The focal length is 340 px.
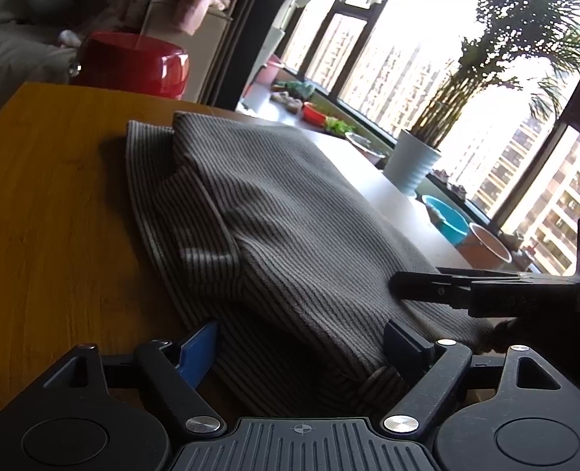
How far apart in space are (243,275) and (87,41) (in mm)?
609

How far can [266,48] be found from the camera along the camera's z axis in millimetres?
1702

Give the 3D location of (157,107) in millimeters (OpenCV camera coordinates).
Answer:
(-163, -158, 371)

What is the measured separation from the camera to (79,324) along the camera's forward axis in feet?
0.435

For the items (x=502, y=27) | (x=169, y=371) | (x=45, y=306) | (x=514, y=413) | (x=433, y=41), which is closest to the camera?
(x=514, y=413)

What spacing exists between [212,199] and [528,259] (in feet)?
6.659

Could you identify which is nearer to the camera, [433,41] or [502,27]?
[502,27]

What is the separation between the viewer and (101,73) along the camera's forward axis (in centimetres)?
48.0

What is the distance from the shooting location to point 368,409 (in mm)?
128

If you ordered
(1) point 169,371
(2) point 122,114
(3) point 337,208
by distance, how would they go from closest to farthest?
1. (1) point 169,371
2. (3) point 337,208
3. (2) point 122,114

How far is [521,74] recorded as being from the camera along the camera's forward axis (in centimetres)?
153.8

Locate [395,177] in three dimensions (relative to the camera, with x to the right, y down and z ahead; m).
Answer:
(0.658, -0.366, 2.017)

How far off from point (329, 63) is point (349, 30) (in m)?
0.432

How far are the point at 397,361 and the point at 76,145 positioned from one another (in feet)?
0.940

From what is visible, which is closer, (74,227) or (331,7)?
(74,227)

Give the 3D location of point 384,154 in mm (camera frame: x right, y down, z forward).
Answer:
(713, -613, 2433)

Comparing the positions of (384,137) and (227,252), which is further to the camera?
(384,137)

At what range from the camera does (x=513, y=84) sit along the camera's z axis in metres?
1.564

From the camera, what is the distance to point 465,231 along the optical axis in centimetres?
179.7

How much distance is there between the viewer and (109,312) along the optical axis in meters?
0.146

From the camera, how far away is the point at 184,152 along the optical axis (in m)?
0.219

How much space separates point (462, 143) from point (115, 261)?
233.9cm

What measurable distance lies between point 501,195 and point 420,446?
224.2cm
